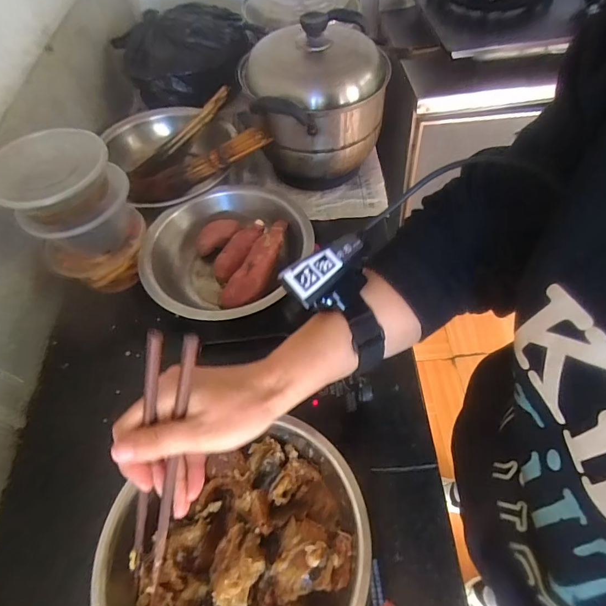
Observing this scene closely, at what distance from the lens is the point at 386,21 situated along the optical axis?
1.089m

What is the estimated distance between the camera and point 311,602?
36.5 cm

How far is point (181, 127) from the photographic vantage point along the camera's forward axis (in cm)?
79.6

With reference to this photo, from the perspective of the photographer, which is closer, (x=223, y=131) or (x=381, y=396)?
(x=381, y=396)

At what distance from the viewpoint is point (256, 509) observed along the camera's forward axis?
0.383 meters

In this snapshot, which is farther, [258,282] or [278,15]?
[278,15]

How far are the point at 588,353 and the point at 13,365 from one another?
0.635 m

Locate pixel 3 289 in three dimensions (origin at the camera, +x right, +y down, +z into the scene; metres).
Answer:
(-0.384, -0.019, 0.561)

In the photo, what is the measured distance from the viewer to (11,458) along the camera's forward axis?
552 mm

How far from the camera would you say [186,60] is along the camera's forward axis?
801 mm

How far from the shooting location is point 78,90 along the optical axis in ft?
2.476

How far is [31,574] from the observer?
0.500m

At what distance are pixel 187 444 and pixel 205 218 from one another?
51.1cm

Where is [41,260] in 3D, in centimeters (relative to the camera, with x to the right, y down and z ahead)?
(-37.1, -6.2, 61.6)

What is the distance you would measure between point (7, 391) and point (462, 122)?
98.1 cm

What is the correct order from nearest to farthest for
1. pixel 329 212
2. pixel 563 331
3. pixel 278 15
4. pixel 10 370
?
pixel 563 331 < pixel 10 370 < pixel 329 212 < pixel 278 15

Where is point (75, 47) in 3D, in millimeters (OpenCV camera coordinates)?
(-412, -467, 764)

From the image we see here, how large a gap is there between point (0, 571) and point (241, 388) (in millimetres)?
439

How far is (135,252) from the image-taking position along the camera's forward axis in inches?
25.25

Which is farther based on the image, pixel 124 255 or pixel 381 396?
pixel 124 255

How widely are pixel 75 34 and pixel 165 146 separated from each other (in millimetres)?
251

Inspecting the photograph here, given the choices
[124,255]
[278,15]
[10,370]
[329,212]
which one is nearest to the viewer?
[10,370]
